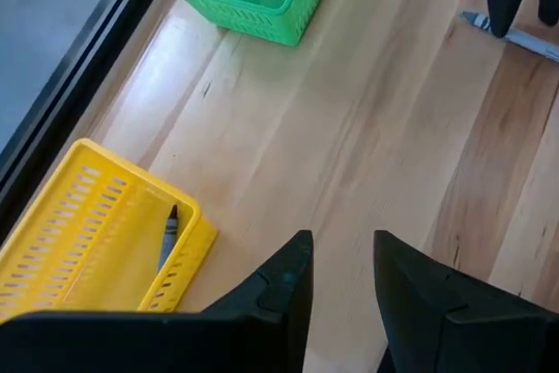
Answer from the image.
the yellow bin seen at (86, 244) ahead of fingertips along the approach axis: 13 centimeters
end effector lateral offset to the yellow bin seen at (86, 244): left 19 centimeters
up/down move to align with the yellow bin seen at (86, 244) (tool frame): down 7 centimeters
